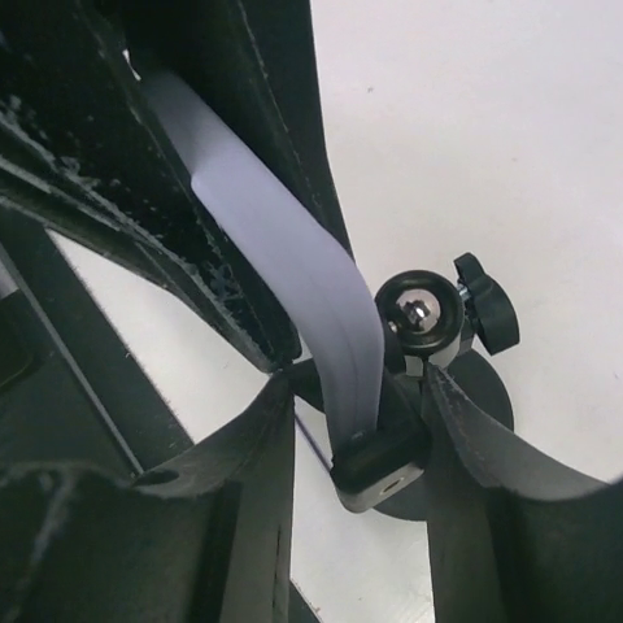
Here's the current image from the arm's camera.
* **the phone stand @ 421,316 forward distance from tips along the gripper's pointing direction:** 0.025 m
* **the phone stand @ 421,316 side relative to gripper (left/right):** Right
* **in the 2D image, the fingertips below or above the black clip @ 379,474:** Above
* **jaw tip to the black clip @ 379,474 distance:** 0.033 m
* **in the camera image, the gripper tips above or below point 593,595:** Above
